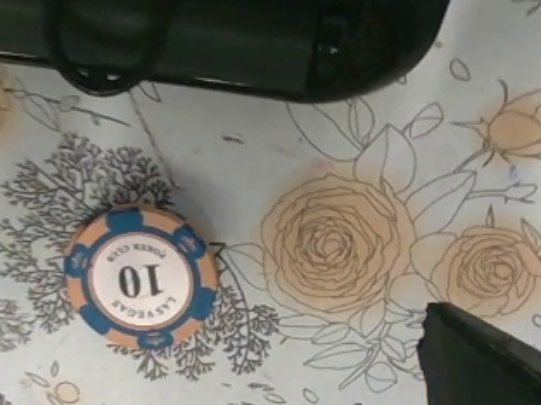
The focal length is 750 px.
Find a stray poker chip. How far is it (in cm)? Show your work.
Pixel: (140, 263)
Opposite edges: (87, 224), (194, 331)
Apparent size = √((194 − 87)² + (331 − 224)²) = 151 px
Real size ≈ 4.0 cm
Depth = focal length × real size ÷ apparent size = 750 × 4.0 ÷ 151 = 19.9 cm
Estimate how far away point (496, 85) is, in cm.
18.0
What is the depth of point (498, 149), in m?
0.185
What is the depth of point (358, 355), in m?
0.209
